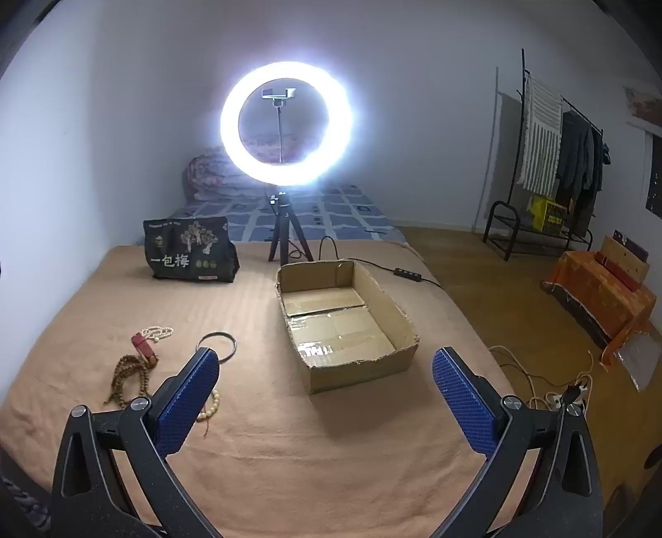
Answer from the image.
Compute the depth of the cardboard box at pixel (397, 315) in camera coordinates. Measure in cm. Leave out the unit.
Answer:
39.9
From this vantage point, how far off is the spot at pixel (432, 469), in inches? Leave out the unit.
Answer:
8.8
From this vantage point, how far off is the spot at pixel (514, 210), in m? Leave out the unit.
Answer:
1.415
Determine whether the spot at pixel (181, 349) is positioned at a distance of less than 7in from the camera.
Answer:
no
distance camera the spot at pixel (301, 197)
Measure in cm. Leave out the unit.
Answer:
129.2
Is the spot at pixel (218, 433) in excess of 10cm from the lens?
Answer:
yes
